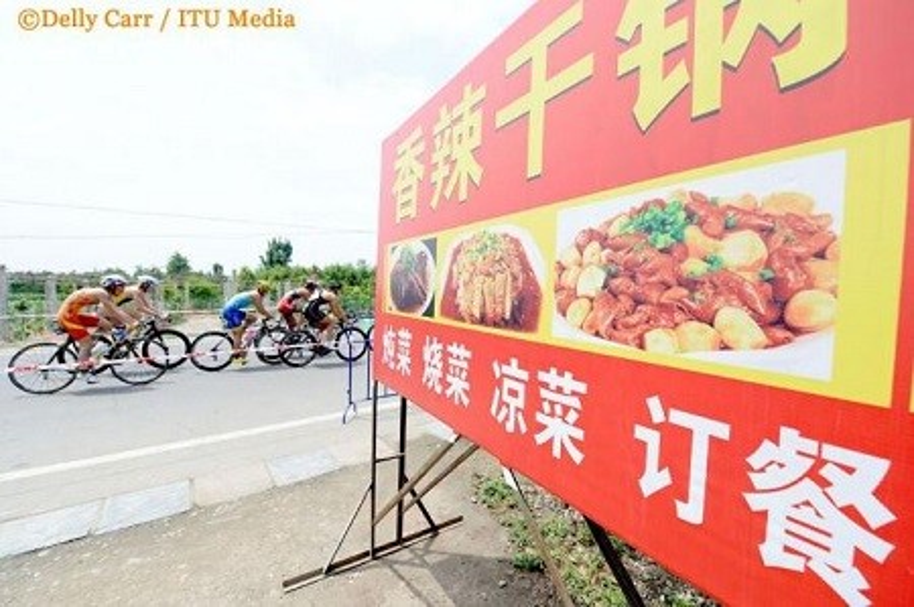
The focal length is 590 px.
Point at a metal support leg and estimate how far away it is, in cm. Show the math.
Position in the image: (386, 508)
Endpoints: (289, 591), (455, 441)
Span in pixels = √((455 − 289)² + (591 − 441)²) = 224 px
Real span ≈ 94.7 cm
Depth = focal length × real span / span in pixels = 590 × 94.7 / 224 = 249.4 cm
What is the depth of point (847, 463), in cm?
86.2
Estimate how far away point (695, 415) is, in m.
1.032
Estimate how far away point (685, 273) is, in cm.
104.4
